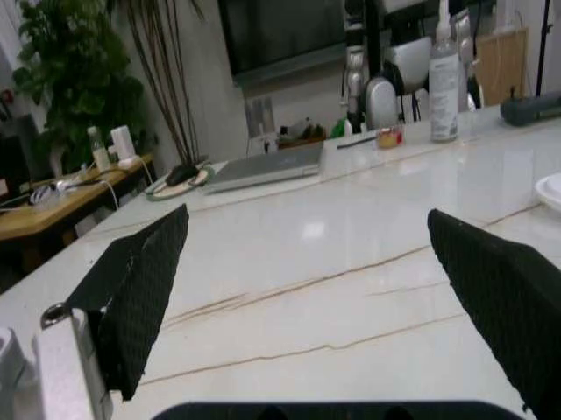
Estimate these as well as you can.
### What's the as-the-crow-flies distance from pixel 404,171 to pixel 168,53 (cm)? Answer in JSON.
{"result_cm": 250.7}

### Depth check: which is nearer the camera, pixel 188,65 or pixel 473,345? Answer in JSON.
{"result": "pixel 473,345"}

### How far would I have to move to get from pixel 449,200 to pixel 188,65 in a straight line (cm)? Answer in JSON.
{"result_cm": 261.4}

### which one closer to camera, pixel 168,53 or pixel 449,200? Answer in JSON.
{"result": "pixel 449,200"}

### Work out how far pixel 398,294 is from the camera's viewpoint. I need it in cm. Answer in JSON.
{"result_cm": 31.6}

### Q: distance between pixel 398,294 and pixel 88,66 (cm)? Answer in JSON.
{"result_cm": 282.2}

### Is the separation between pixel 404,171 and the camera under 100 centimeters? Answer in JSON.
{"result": true}

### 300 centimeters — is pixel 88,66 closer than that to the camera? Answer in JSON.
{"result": true}

